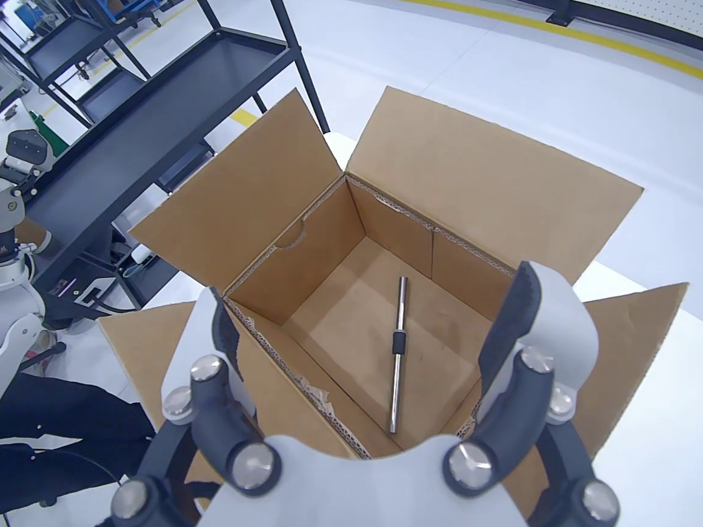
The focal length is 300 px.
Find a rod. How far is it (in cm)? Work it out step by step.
Pixel: (399, 337)
Endpoints: (394, 433), (402, 276)
Apparent size = sqrt((402 - 394)^2 + (433 - 276)^2) = 157 px
Physical size: about 21.3 cm
Distance = focal length * physical size / apparent size = 300 * 21.3 / 157 = 40.7 cm
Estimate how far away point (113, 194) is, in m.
0.579
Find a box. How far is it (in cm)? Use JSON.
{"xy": [442, 197], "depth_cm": 32.0}
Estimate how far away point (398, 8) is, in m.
2.072
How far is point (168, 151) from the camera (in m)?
0.599
